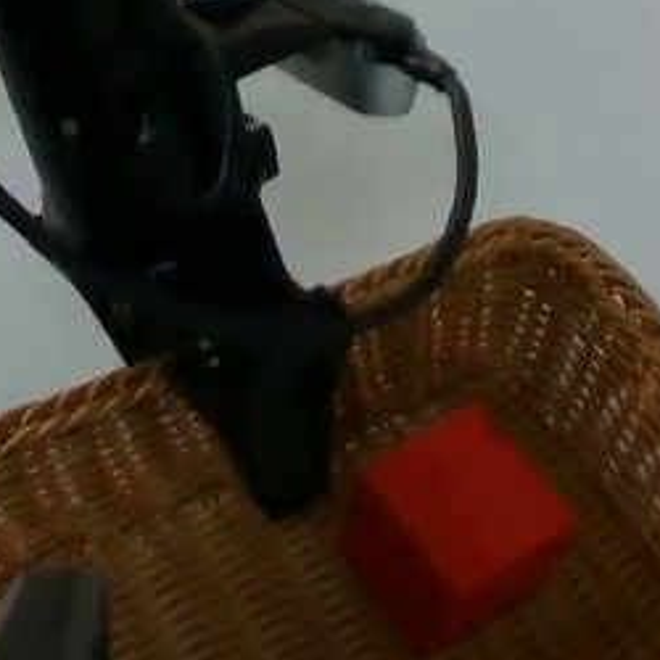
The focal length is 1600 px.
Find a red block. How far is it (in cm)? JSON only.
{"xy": [455, 534], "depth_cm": 48.2}
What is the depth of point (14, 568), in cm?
52.4
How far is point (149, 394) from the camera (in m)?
0.51
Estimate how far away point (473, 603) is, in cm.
48.5
